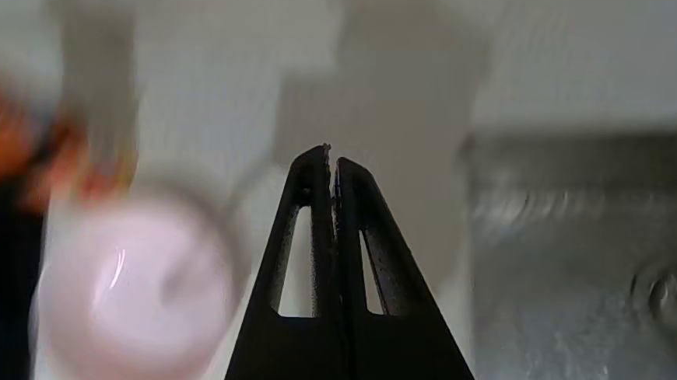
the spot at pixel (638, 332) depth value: 0.513 m
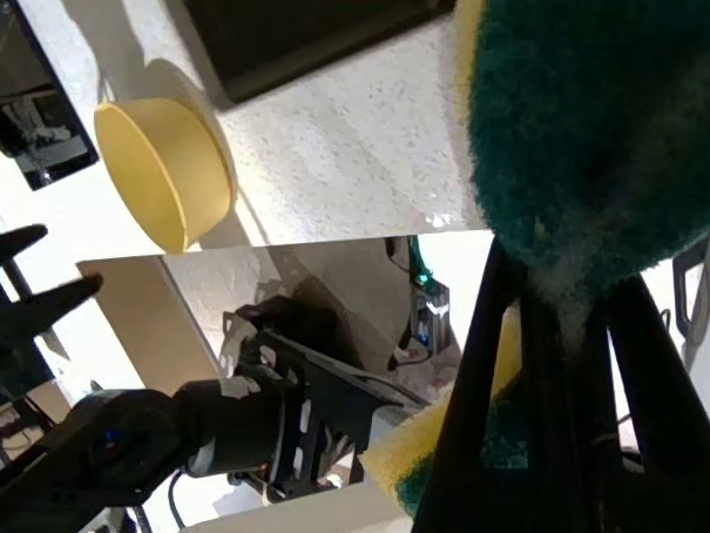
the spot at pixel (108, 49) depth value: 0.658 m
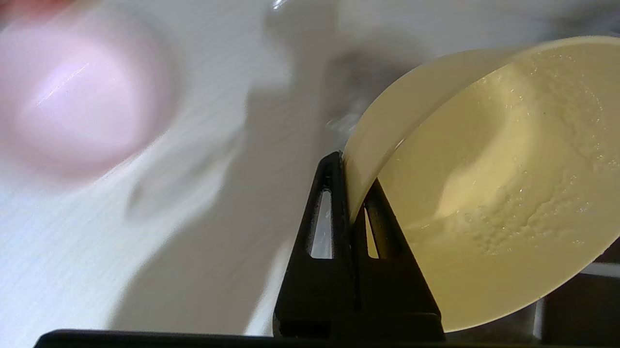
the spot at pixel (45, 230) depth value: 0.272 m
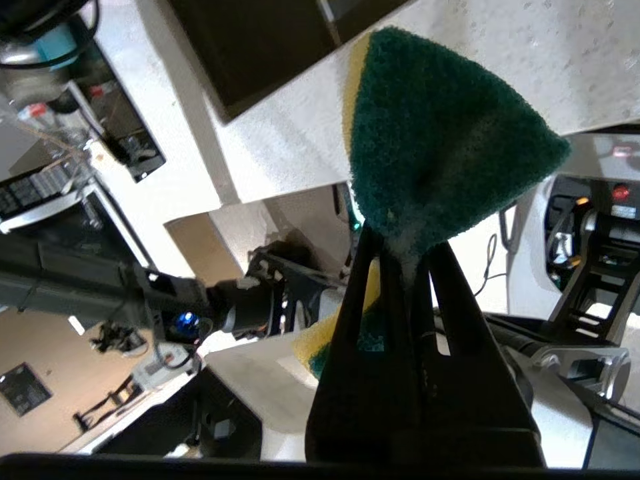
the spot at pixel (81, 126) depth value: 1.173 m
